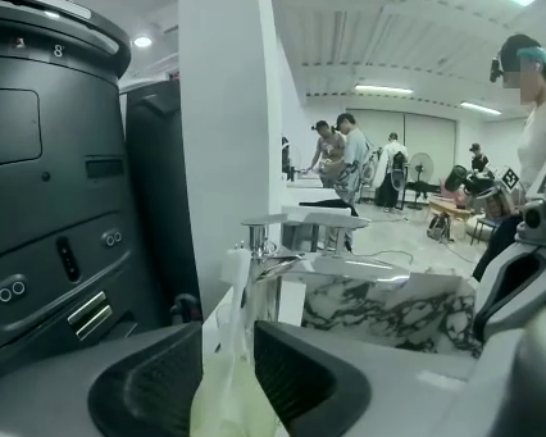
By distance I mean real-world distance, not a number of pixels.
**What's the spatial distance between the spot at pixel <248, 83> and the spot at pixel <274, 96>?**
8.7 cm

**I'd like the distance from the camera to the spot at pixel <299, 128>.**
417.2 cm

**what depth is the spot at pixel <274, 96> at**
46.4 cm

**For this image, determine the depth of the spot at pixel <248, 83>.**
40.1 cm

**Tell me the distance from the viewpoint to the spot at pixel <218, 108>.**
42.7 cm

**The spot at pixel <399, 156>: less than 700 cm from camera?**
Yes

